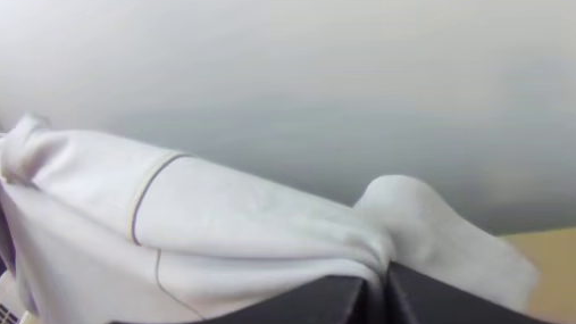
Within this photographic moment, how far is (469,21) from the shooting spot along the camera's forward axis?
0.351 m

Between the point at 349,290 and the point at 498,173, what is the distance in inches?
17.68

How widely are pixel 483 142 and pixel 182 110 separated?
43.6 cm

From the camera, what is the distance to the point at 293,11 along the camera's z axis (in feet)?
1.385

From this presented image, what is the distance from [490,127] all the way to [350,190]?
0.223m

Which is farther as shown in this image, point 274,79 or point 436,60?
point 274,79

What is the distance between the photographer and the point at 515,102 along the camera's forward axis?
0.384 m

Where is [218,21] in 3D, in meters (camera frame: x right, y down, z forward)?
(-0.093, -0.174, 0.466)

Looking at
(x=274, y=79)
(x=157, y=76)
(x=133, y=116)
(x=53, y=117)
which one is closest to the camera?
(x=274, y=79)

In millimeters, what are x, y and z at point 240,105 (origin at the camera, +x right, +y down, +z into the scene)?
(-68, -78, 540)

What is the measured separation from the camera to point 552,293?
27.7 centimetres

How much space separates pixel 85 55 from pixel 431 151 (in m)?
0.582

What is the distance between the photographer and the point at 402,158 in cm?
49.2

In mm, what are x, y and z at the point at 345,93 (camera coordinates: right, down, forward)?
(69, -83, 467)

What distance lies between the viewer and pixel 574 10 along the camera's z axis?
0.293m

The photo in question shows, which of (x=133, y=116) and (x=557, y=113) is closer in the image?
(x=557, y=113)

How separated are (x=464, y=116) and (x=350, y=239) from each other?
0.370 m

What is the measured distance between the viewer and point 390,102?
45.0 cm

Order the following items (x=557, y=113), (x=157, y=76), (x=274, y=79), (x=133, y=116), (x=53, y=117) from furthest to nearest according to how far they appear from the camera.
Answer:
(x=53, y=117) > (x=133, y=116) > (x=157, y=76) > (x=274, y=79) > (x=557, y=113)

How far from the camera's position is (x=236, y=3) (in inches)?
17.41

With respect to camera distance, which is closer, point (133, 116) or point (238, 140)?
point (238, 140)

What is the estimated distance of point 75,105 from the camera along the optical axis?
27.50 inches

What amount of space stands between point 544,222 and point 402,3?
0.363 m
